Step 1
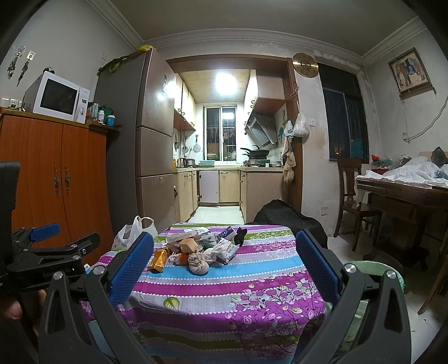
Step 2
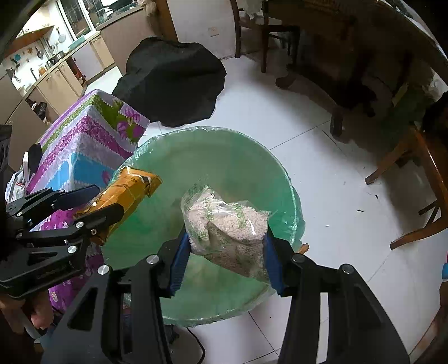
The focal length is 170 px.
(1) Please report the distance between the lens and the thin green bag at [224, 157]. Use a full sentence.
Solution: Relative to the camera, the thin green bag at [224, 157] sits at a depth of 24.7 cm.
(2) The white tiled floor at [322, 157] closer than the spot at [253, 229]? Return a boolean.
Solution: False
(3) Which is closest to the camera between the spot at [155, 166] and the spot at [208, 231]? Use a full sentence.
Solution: Looking at the spot at [155, 166] and the spot at [208, 231], what sits nearer the lens is the spot at [208, 231].
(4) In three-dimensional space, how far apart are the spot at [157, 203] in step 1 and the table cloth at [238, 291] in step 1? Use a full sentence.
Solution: Going straight from the spot at [157, 203] in step 1 to the table cloth at [238, 291] in step 1 covers 110.5 cm.
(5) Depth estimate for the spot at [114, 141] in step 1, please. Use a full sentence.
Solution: As far as I can tell, the spot at [114, 141] in step 1 is 104.1 cm from the camera.
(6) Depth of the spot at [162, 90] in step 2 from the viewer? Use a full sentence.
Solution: The camera is separated from the spot at [162, 90] in step 2 by 85.8 cm.
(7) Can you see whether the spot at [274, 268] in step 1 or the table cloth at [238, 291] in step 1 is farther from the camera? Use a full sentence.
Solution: Out of the spot at [274, 268] in step 1 and the table cloth at [238, 291] in step 1, the one further from the camera is the spot at [274, 268] in step 1.
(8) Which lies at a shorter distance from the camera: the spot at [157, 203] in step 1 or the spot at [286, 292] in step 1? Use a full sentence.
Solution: Looking at the spot at [157, 203] in step 1 and the spot at [286, 292] in step 1, what sits nearer the lens is the spot at [286, 292] in step 1.
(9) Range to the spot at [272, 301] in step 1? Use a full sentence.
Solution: The distance from the camera to the spot at [272, 301] in step 1 is 31.5 cm.
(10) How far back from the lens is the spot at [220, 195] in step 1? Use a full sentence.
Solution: The spot at [220, 195] in step 1 has a depth from the camera of 352.3 cm.
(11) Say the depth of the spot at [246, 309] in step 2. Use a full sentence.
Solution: The distance between the lens and the spot at [246, 309] in step 2 is 12.7 cm.
